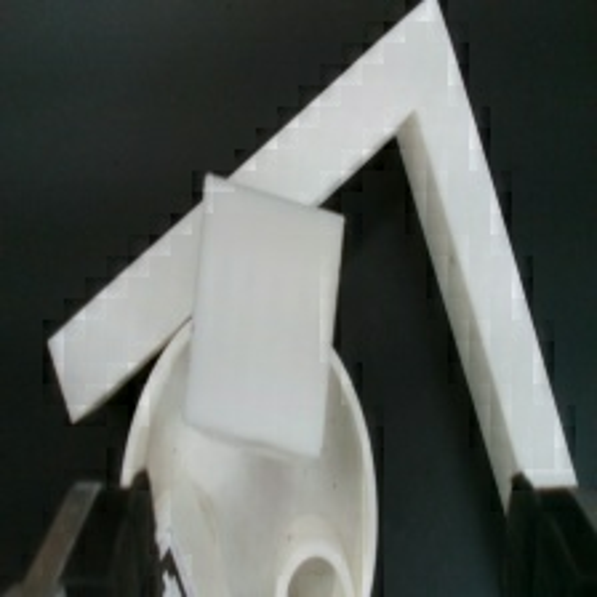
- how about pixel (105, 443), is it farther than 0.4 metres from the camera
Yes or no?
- No
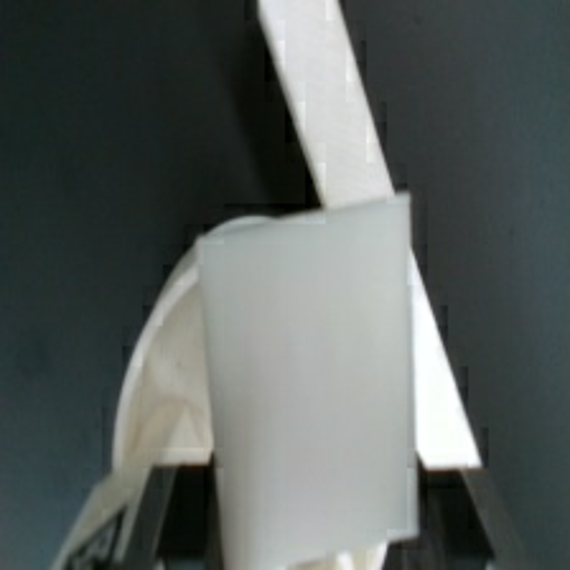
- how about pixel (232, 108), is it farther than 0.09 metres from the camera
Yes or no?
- Yes
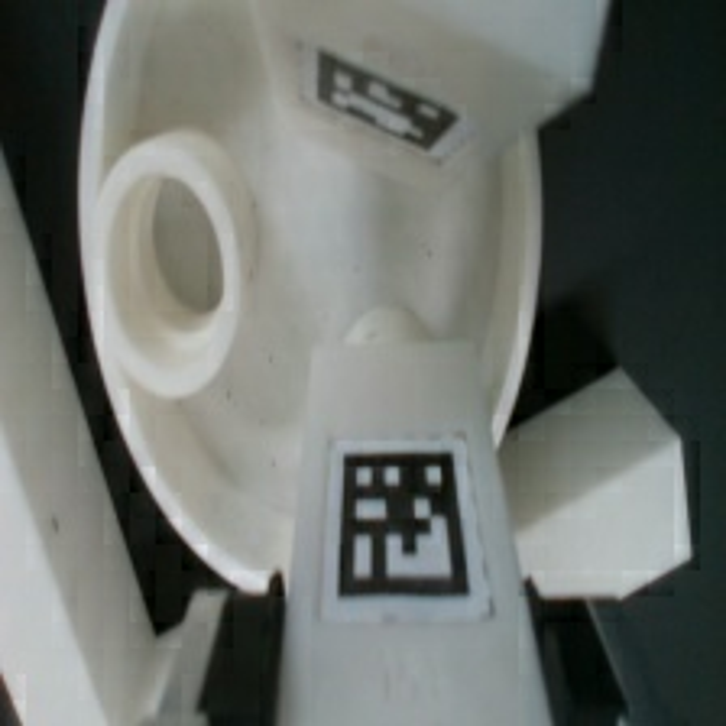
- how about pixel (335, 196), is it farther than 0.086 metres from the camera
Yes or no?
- Yes
